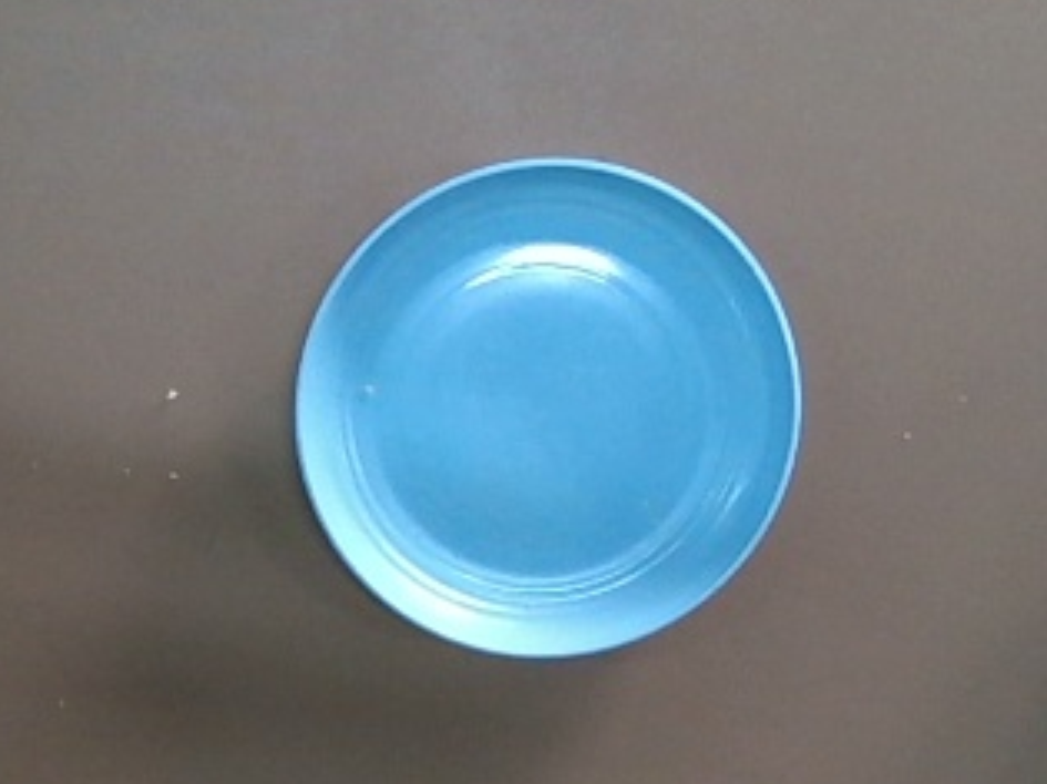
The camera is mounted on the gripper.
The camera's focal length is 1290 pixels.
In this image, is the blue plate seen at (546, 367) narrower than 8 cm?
No.
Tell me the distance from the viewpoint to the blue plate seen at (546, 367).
52 cm.
